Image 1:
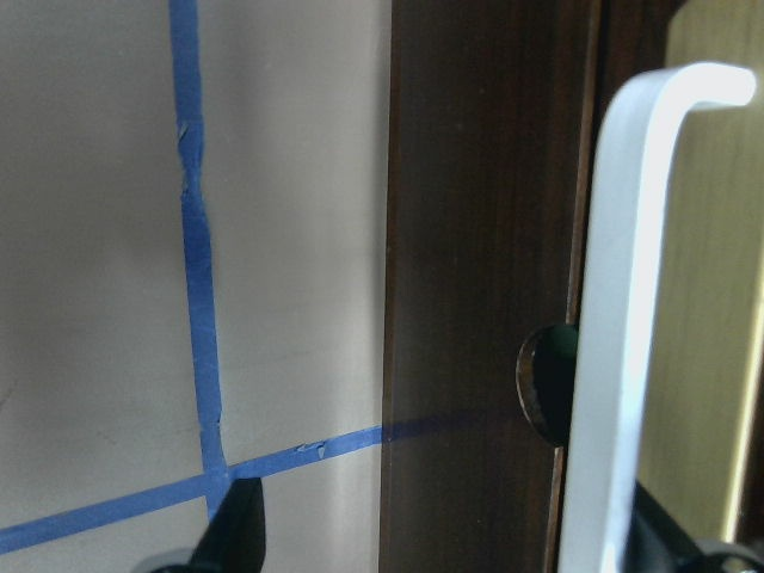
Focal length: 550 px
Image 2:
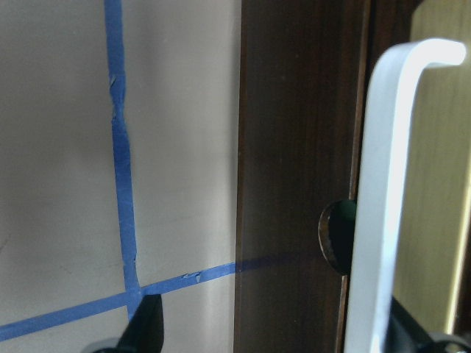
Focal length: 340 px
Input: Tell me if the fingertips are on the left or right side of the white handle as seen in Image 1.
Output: left
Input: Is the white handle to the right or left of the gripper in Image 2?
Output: right
